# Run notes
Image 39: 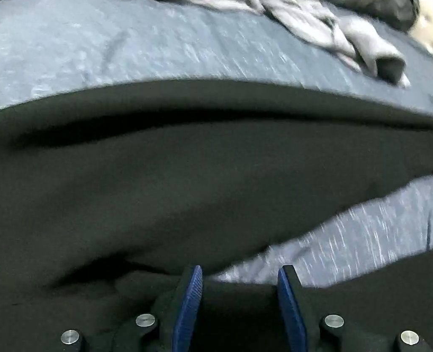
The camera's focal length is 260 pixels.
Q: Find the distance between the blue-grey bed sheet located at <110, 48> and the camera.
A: It's about 282 mm away.
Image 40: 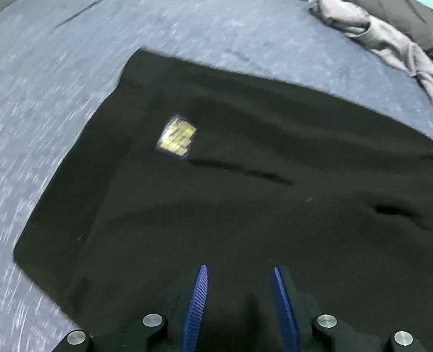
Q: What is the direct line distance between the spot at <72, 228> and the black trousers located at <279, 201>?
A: Close to 169 mm.
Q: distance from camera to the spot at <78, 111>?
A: Roughly 257 mm from the viewpoint.
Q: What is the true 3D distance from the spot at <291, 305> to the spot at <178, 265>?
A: Roughly 108 mm in a straight line.
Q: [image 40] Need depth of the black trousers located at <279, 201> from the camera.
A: The depth is 213 mm.
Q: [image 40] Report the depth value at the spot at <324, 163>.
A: Looks like 259 mm.
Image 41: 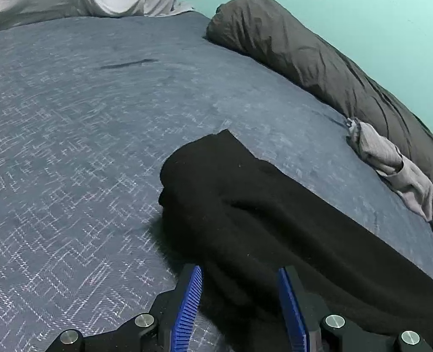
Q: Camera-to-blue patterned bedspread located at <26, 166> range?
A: 185 mm, roughly.
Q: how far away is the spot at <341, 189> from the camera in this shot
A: That's 412 mm.
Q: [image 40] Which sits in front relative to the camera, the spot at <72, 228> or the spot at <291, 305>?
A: It looks like the spot at <291, 305> is nearer.
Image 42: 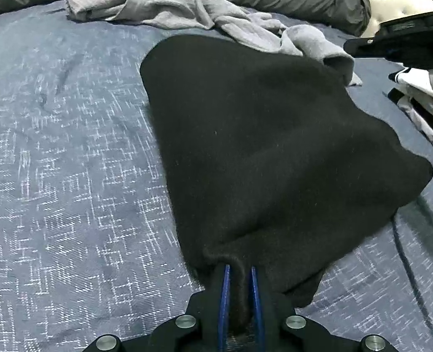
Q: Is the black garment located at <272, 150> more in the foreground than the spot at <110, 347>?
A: Nope.
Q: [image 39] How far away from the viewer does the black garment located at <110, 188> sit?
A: 156 mm.
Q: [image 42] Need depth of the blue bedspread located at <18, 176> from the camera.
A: Somewhere near 163 mm.
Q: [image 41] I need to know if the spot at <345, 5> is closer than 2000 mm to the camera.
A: Yep.
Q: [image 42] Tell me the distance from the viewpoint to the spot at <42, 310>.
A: About 113 mm from the camera.
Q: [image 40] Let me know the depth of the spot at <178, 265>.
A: Its depth is about 173 mm.
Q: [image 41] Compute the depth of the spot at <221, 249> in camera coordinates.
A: Somewhere near 150 mm.
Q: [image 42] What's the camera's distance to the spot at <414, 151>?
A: It's 367 mm away.
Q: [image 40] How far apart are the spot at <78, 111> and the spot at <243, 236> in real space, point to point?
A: Best guess: 223 mm.
